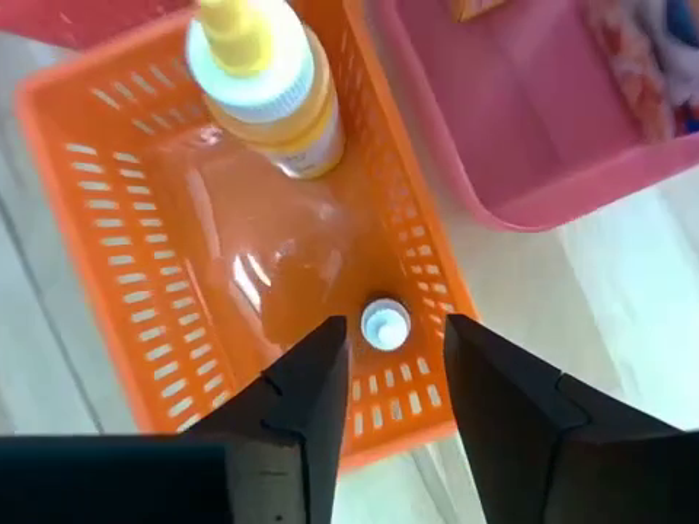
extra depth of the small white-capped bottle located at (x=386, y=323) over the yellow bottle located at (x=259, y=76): 52 mm
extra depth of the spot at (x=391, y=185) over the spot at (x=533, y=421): 107 mm
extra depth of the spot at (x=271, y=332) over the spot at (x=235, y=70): 100 mm
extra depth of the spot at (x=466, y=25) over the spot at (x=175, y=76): 27 mm
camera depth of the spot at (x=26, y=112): 152 mm
